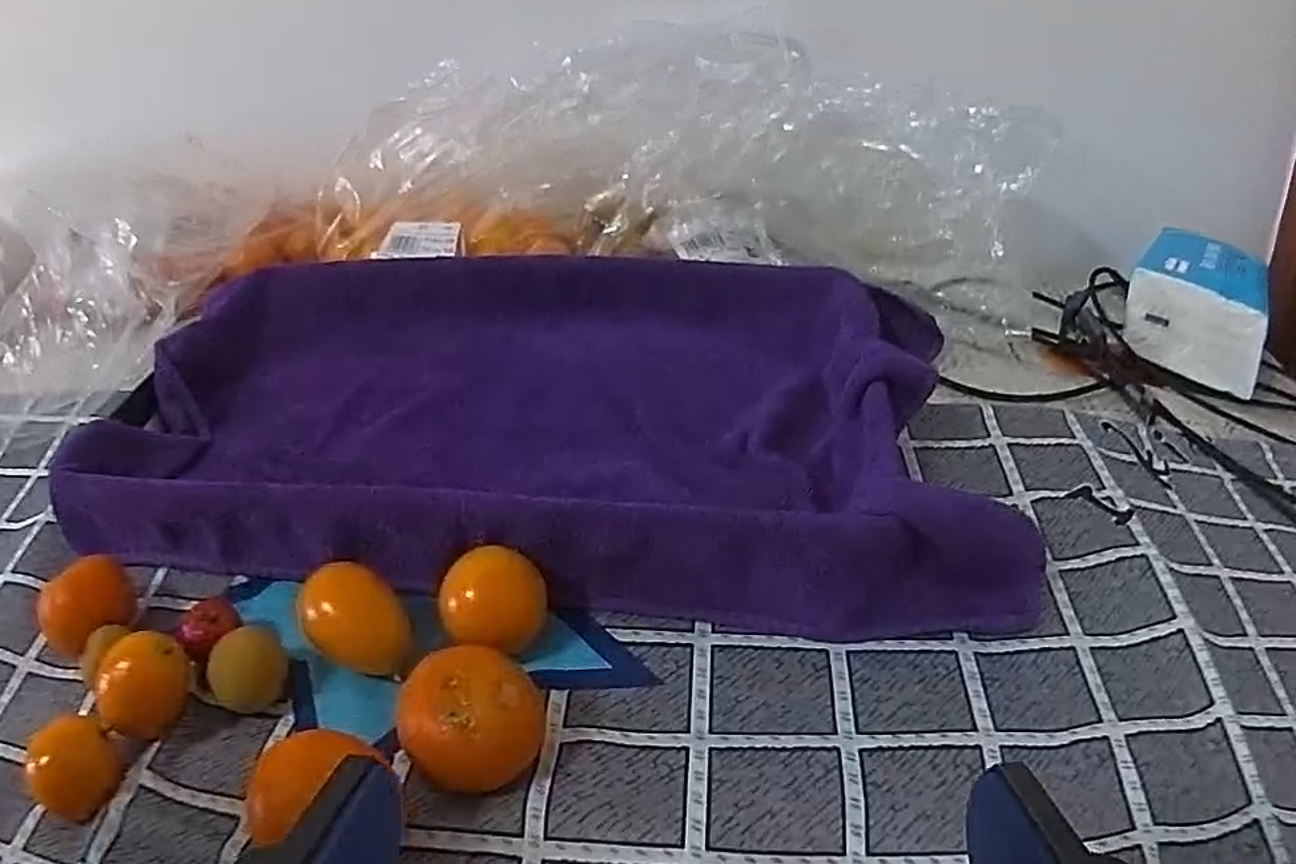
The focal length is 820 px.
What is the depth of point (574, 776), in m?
0.22
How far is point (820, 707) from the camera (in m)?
0.24
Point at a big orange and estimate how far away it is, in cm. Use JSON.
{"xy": [469, 703], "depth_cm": 20.5}
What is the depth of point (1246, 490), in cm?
32.9
